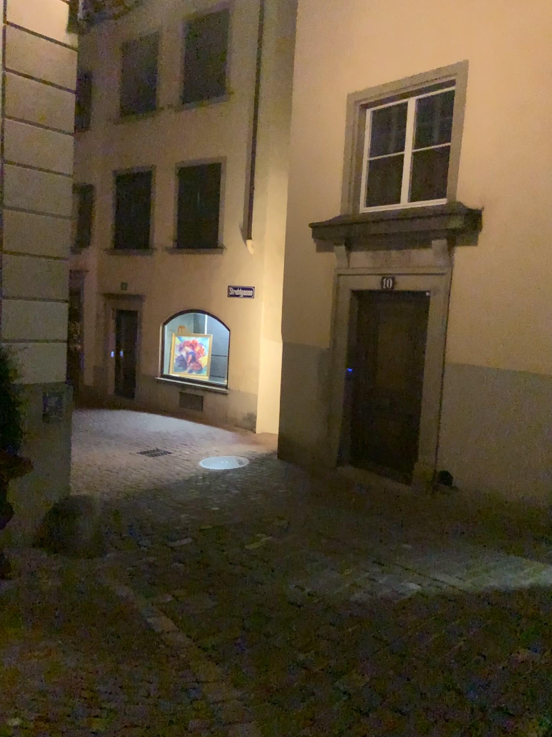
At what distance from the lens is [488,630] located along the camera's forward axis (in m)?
3.64

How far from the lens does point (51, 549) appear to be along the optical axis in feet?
15.1

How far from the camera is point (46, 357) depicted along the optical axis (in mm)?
4656

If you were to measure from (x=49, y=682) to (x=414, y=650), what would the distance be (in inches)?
74.5

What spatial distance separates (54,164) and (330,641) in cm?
380

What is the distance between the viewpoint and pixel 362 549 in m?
4.99

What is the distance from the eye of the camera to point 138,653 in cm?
319

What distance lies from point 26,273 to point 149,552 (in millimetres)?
2304

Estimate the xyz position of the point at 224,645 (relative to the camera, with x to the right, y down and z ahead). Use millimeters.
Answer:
(-280, 1570, 3383)

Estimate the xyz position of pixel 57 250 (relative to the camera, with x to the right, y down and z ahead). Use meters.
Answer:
(-1.64, -0.83, 4.62)

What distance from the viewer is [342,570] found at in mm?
4547

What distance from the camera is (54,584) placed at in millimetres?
3961

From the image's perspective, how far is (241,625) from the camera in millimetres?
3629

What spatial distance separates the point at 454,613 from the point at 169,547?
222cm

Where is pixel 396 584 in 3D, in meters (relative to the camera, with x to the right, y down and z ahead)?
(0.86, 1.57, 4.30)

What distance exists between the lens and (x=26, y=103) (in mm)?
4438
